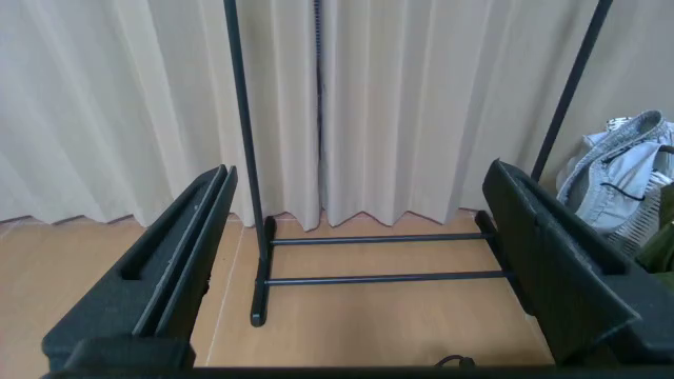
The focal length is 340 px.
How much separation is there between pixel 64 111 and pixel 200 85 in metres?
0.403

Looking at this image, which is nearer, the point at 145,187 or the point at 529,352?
the point at 529,352

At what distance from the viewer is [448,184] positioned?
1128 mm

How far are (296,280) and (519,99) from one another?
0.850 m

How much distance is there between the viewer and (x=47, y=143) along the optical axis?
1.023m

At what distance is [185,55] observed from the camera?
0.886 metres

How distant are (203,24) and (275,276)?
0.730m

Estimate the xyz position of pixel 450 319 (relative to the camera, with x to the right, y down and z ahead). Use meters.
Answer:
(0.314, 0.362, 0.939)

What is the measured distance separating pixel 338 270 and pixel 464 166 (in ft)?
1.752

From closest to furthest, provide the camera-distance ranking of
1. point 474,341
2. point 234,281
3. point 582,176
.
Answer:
point 582,176
point 474,341
point 234,281

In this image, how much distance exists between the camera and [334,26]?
2.715ft

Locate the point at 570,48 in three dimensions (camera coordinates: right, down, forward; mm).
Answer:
(617, -366, 901)

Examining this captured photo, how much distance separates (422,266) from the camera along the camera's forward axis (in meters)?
1.091

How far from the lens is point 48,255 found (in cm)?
113.4

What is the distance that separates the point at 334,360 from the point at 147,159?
0.821 m

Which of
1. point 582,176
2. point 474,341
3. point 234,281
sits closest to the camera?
point 582,176

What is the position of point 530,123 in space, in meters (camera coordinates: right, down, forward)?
(0.587, -0.194, 1.035)

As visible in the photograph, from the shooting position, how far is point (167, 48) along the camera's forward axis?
85.3 cm

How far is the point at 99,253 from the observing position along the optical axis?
3.733ft

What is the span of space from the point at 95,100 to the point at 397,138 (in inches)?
33.44

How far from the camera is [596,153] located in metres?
0.726

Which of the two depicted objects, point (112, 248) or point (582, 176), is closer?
point (582, 176)

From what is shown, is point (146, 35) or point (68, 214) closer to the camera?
point (146, 35)
